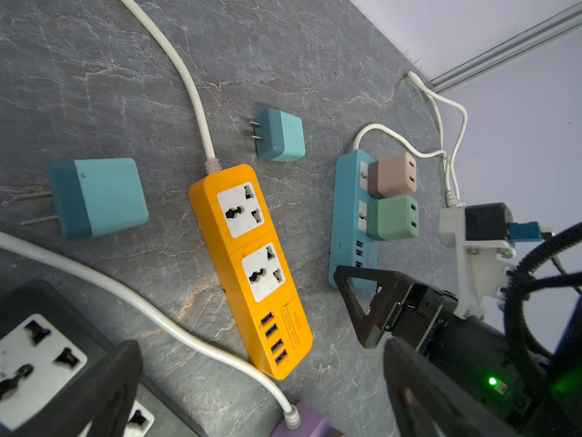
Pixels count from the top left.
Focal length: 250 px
Which one, the blue power strip or the socket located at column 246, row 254, is farther from the gripper's fingertips?
the blue power strip
If the teal plug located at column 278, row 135 stays put, must the gripper move to the right to align with it?
yes
Picture-wise, is the socket up or down from the teal plug?
down
